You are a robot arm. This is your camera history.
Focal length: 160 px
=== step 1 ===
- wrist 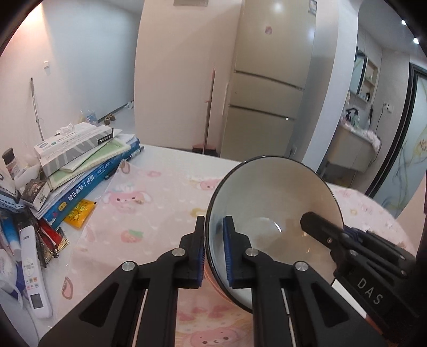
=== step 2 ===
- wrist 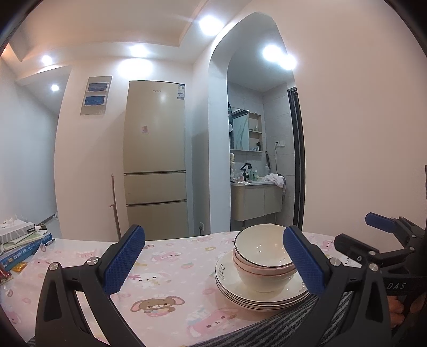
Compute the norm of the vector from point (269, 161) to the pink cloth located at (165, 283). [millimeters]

Measured in 3D, the distance from point (269, 161) to the pink cloth located at (165, 283) is 2394 millimetres.

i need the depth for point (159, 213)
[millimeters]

The camera's distance to point (159, 213) comes out to 1268 millimetres.

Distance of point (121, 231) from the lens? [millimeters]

In this image, the depth of point (121, 231) is roughly 1458 millimetres.

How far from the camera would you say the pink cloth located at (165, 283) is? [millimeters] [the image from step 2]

The range from the camera to the pink cloth located at (165, 283) is 291 millimetres.

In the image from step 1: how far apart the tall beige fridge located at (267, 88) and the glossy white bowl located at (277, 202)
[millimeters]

A straight line from the tall beige fridge located at (267, 88) to the glossy white bowl located at (277, 202) would be 1044 millimetres long.

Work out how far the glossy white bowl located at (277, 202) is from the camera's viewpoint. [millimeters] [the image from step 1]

The glossy white bowl located at (277, 202) lies at roughly 142 millimetres from the camera.

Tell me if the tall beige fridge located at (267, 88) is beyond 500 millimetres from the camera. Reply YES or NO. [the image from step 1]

YES

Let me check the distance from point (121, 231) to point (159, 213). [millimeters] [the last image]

Point (159, 213) lies at a distance from point (121, 231) of about 613 millimetres.

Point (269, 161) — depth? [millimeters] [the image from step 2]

Along the camera's viewing axis, point (269, 161) is 2422 millimetres out.

